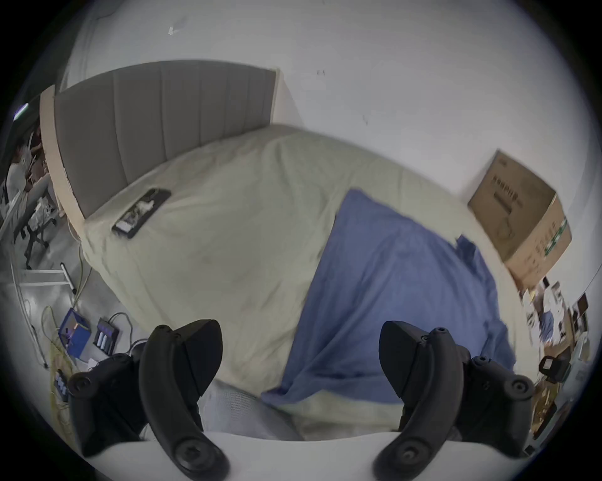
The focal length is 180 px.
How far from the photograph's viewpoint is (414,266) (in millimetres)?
336

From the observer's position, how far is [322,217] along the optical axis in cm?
38.3

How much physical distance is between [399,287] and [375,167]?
642 mm

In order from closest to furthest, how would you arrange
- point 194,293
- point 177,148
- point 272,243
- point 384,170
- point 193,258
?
point 194,293, point 193,258, point 272,243, point 177,148, point 384,170

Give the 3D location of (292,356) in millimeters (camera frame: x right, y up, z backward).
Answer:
(-11, -140, -188)

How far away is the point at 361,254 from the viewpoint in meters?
0.327

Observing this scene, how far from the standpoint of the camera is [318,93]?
0.855 m

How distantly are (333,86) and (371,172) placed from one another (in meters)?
0.661

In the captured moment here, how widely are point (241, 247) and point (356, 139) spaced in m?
1.043

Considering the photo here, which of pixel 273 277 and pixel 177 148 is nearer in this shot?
pixel 273 277

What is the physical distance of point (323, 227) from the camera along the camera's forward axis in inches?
14.23

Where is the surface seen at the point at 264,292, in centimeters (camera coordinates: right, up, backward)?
(-5.2, -7.2, -24.1)

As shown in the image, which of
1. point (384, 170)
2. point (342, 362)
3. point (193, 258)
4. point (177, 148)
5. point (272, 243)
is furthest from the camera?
point (384, 170)

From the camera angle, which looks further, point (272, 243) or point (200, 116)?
point (200, 116)

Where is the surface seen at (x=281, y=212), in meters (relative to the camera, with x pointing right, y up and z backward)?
(-0.041, 0.061, -0.370)

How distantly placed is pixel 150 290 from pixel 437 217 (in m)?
0.818

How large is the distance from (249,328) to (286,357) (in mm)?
59

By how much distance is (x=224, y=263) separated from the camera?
0.849 feet

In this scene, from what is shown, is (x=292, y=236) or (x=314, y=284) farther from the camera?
(x=292, y=236)

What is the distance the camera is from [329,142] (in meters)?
0.891

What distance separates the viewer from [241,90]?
1.769 feet

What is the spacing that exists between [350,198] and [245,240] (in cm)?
30.3

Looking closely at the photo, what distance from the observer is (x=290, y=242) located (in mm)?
317
